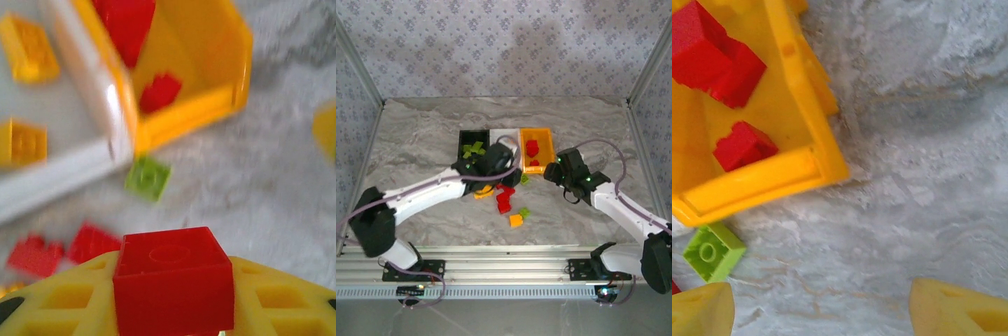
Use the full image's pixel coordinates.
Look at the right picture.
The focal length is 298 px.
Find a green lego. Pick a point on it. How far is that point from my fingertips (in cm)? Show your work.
Where the fingertips would meet: pixel (821, 295), depth ≈ 9.3 cm
Green lego: pixel (713, 251), depth ≈ 21.4 cm
Forward = object depth - fingertip depth = 21.4 - 9.3 = 12.1 cm
Right of the fingertips ≈ -7.7 cm
Down from the fingertips ≈ 1.4 cm
Distance = sqrt(forward^2 + right^2 + down^2) = sqrt(12.1^2 + (-7.7)^2 + 1.4^2) = 14.4 cm
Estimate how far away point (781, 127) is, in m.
0.222
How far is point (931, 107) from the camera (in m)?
0.189
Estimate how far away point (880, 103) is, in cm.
20.1
